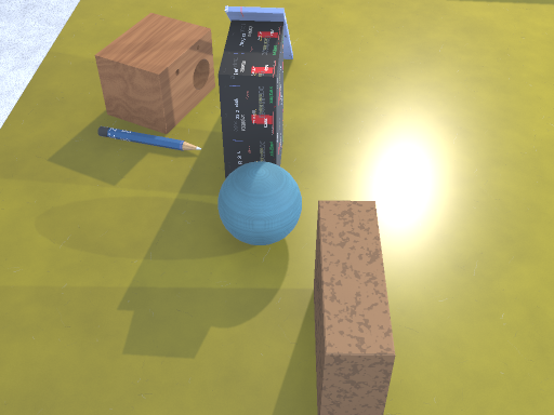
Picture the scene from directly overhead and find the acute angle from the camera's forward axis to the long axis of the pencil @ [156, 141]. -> 74°
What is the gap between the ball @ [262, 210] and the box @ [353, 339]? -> 1.6 inches
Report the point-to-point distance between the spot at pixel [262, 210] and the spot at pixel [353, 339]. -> 6.3 inches
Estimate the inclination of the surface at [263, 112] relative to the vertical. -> 0°
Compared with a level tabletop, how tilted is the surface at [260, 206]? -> 51°
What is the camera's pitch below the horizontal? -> 44°
